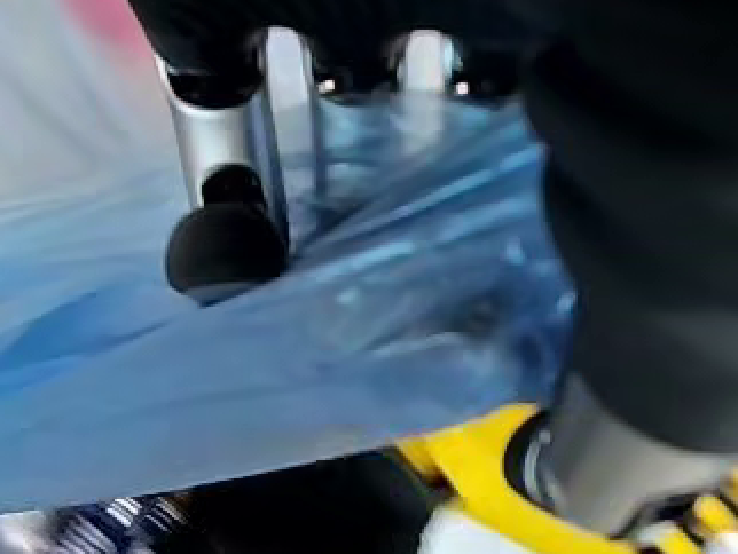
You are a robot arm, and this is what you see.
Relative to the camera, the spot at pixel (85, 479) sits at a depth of 0.161 m.
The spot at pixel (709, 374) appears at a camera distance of 0.072 m.
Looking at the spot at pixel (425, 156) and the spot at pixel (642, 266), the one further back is the spot at pixel (425, 156).
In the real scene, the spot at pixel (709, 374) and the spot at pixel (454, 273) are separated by 0.066 m, point to point.
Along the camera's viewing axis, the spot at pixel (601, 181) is 0.064 m out.
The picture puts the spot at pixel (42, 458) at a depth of 0.167 m.
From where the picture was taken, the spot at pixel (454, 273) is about 0.134 m away.
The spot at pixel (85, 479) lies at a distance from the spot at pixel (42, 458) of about 0.013 m.
